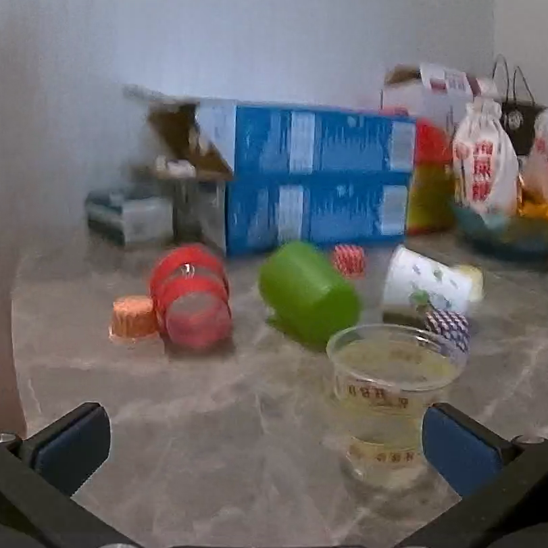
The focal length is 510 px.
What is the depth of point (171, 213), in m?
0.737
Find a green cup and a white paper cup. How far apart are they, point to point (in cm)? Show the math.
Green cup: at (311, 299), depth ≈ 41.3 cm
White paper cup: at (417, 281), depth ≈ 45.2 cm
Gap in the image plane ≈ 10.3 cm
Depth gap = 45.2 - 41.3 = 3.9 cm
Total distance = √(gap in the image plane² + depth gap²) = √(10.3² + 3.9²) = 11.0 cm
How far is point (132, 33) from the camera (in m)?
0.735
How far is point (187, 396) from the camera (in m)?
0.350
